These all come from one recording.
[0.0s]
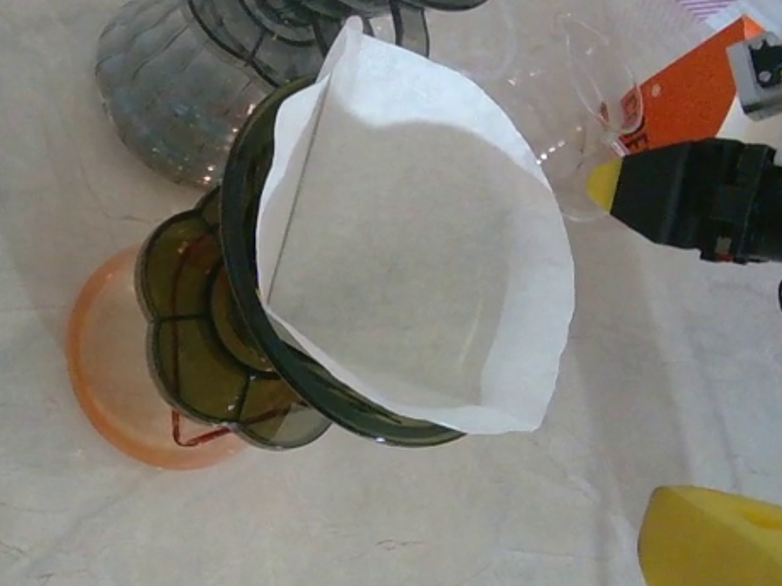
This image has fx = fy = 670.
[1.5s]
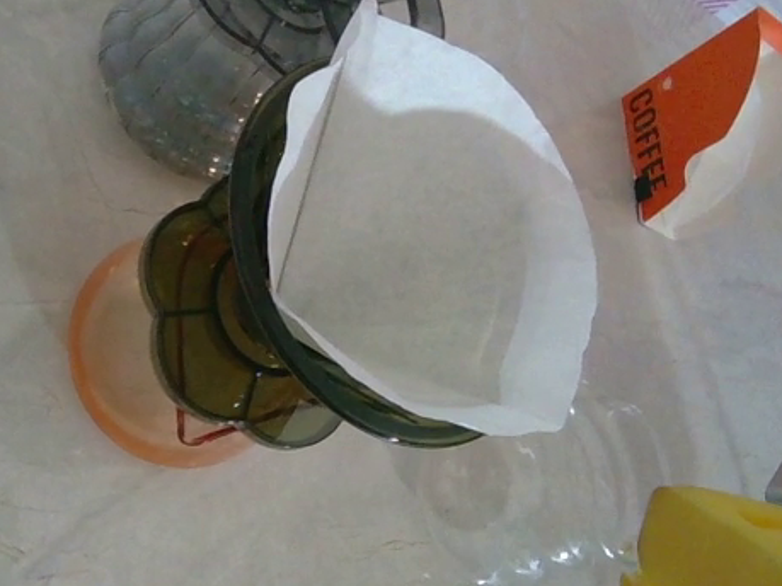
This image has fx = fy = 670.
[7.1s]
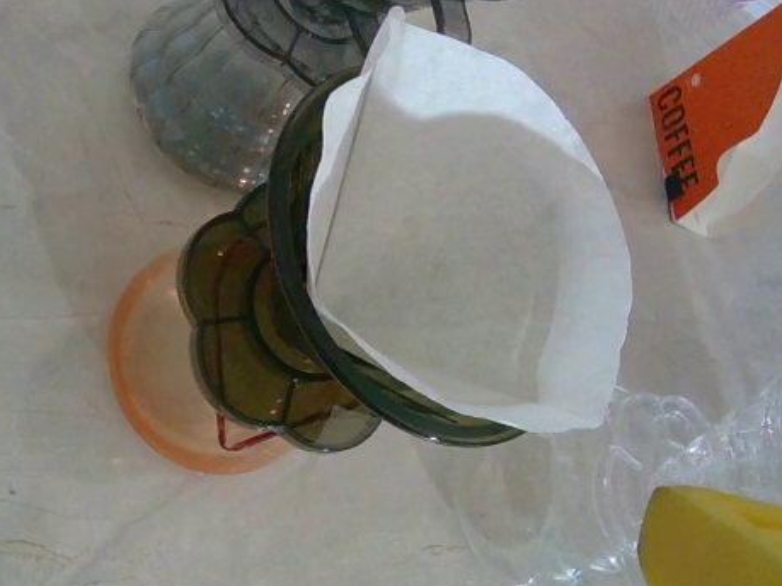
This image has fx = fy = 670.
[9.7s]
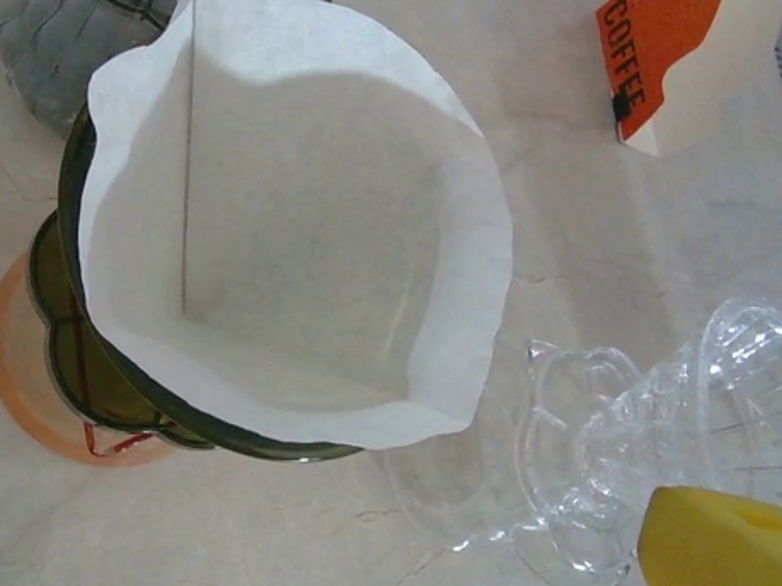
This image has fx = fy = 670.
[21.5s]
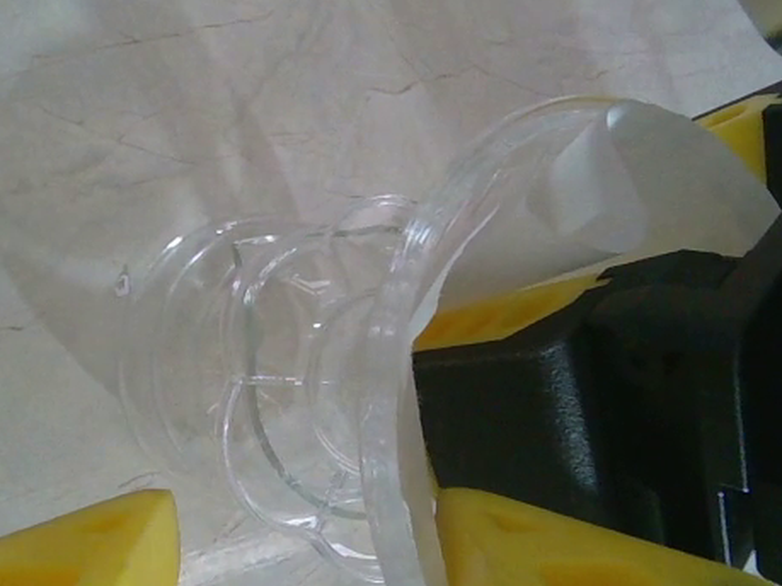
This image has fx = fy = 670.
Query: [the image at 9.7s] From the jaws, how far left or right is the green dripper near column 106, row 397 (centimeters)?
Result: Left: 5.7cm.
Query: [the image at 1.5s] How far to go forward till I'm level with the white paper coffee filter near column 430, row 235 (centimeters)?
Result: ~12.3cm.
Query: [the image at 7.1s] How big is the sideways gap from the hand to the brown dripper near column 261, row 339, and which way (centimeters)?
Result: Left: 1.3cm.
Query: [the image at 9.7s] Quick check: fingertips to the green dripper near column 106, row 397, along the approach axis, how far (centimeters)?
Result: ~9.1cm.
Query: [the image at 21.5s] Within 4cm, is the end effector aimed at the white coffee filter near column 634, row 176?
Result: No.
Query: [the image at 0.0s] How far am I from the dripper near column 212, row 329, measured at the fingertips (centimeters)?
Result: ~13.7cm.
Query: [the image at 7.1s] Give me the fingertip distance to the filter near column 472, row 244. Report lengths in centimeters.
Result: ~13.5cm.
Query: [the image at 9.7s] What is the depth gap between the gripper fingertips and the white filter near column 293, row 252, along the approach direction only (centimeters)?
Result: ~11.1cm.
